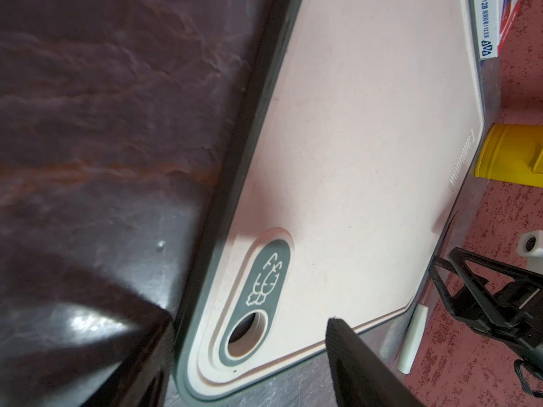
- How far apart are the point at (212, 305) and the point at (305, 40) in real space, point to point? (Unit: centimetres) No need to be exact. Leave out the unit.
= 11
- What depth would a depth sensor at the camera report for the point at (487, 185)? (Unit: centimetres) No need to be exact. Leave out the unit.
= 65
- Camera-to-point at (305, 40) range? (Unit: centimetres) No need to be exact. Leave out the unit.
= 9
